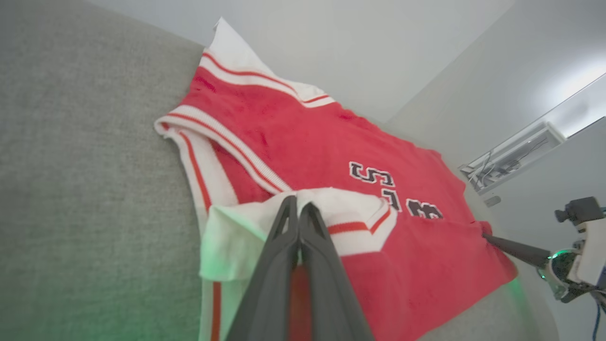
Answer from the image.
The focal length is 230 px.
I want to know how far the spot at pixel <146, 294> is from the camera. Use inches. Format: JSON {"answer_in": 3.8}
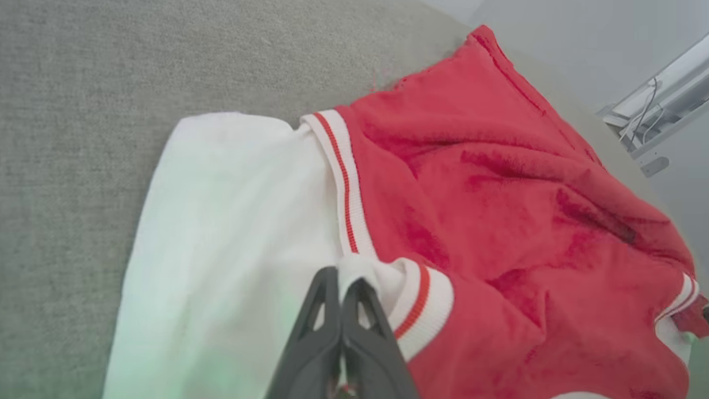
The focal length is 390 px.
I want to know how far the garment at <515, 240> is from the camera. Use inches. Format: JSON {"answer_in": 7.9}
